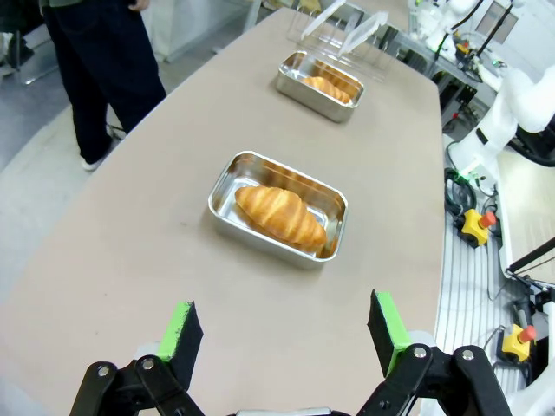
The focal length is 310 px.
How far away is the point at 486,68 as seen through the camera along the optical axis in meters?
1.747

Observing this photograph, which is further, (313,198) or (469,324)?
(469,324)

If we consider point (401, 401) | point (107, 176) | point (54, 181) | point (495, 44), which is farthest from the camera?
point (495, 44)

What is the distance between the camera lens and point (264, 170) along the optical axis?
1.561ft

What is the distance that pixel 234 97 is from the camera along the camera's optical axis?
60.2cm

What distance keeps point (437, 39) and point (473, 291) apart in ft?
5.587

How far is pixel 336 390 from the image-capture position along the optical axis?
36.7 centimetres

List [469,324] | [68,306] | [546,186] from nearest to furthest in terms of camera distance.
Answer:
[68,306], [469,324], [546,186]

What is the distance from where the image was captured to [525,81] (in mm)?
633

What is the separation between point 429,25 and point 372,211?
2086 mm

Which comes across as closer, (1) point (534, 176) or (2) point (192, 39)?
(1) point (534, 176)

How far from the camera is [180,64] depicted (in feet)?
6.633

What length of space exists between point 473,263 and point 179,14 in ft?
7.399

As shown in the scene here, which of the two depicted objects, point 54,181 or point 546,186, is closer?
point 546,186

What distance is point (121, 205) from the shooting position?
0.417 meters

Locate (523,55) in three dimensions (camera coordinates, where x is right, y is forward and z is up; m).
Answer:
(2.628, 2.301, 1.675)

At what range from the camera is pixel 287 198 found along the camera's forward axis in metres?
0.451

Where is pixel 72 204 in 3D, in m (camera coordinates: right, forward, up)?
(-0.299, 0.392, 0.012)

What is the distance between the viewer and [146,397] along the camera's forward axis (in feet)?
0.297

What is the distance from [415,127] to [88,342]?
32.58 inches

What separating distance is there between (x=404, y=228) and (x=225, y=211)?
325mm

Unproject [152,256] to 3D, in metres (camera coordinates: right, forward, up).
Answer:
(-0.166, 0.394, -0.059)

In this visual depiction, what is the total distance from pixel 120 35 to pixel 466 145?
1099 millimetres
